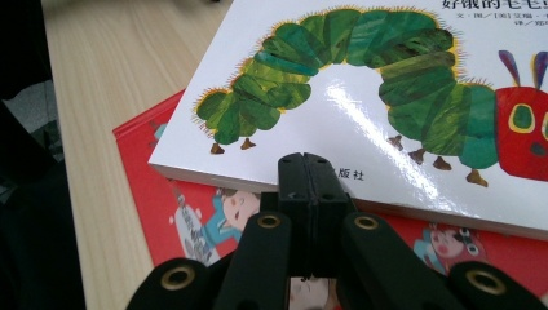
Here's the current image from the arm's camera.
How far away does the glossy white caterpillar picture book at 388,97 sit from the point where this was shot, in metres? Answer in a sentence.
From the lens, the glossy white caterpillar picture book at 388,97 is about 0.109 m away.
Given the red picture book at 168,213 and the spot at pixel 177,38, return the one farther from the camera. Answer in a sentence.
In this photo, of the red picture book at 168,213 and the spot at pixel 177,38, the more distant one is the spot at pixel 177,38.
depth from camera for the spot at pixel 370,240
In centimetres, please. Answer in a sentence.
The estimated depth of the spot at pixel 370,240 from the camera is 6.0 cm.
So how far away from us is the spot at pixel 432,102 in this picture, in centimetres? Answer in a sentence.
From the lens, the spot at pixel 432,102 is about 10.3 cm away.
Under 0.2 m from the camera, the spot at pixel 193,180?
yes
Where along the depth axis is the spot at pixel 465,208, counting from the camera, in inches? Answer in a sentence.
The camera is separated from the spot at pixel 465,208 by 3.3 in.
